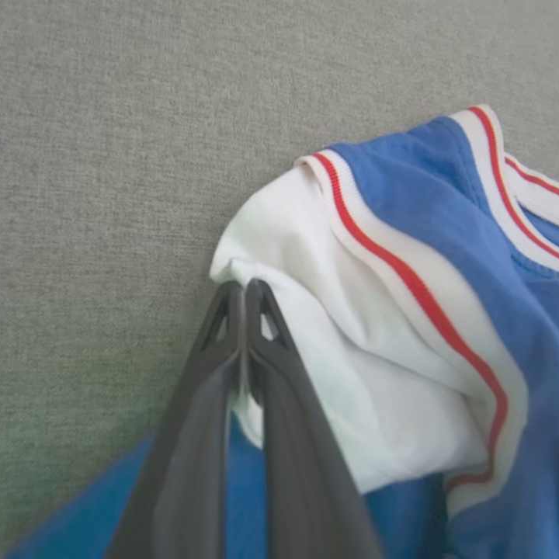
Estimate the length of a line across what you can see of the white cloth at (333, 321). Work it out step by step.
Real size ≈ 10.5 cm
Edges: (248, 200), (438, 471)
Size in pixels = √((438 - 248)² + (471 - 200)²) = 331 px
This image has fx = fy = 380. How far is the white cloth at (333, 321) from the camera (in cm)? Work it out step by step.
Distance from the camera = focal length × real size / size in pixels = 380 × 10.5 / 331 = 12.1 cm
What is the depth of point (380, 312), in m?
0.120
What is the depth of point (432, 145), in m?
0.160
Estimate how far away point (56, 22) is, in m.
0.135
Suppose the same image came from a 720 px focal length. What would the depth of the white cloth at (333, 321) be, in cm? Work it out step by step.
Distance from the camera = focal length × real size / size in pixels = 720 × 10.5 / 331 = 22.8 cm
